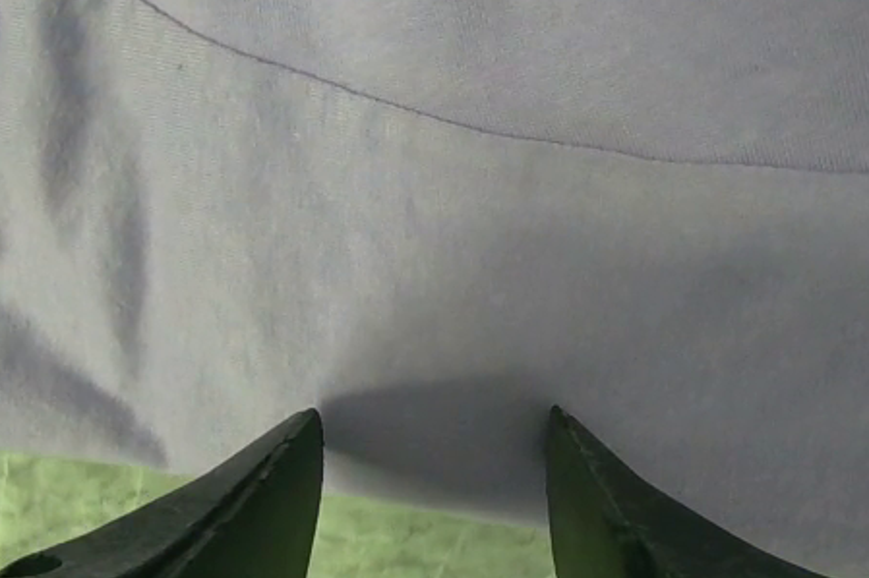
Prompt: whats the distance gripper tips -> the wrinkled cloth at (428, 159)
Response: 5.2 cm.

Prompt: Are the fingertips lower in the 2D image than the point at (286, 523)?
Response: No.

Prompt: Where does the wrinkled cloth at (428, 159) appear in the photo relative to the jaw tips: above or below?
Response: Above.

